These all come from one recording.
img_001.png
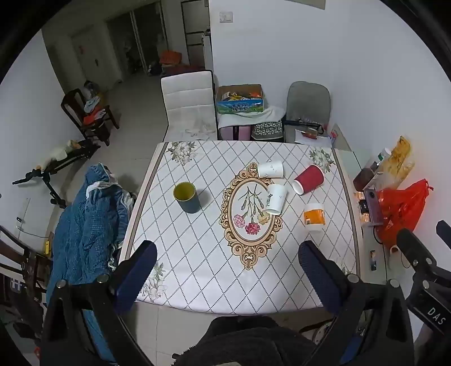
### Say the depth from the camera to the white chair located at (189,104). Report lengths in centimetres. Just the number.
120.2

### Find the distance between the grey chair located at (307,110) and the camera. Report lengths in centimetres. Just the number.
120.5

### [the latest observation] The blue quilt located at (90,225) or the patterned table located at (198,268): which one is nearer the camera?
patterned table

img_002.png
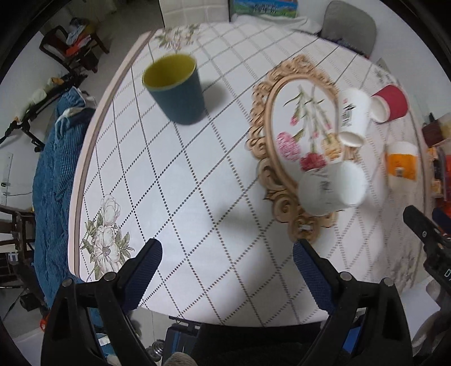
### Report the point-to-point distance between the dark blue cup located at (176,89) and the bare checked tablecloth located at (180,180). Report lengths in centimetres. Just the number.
13.5

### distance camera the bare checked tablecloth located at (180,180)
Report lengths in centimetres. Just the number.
25.7

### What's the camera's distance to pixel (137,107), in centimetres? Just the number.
28.1

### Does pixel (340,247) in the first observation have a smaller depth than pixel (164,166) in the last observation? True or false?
false

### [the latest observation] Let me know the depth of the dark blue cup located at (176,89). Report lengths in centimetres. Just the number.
17.1

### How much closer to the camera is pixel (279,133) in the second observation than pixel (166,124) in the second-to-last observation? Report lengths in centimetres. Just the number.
178.5

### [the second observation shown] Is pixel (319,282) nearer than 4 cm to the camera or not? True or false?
false

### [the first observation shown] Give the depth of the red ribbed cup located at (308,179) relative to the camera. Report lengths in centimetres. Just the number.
57.0

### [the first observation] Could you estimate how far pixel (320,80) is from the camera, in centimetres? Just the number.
101.6

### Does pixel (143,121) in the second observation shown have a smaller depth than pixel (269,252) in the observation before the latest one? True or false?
true

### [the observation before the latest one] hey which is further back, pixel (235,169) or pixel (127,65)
pixel (127,65)

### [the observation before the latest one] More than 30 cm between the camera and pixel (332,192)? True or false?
true

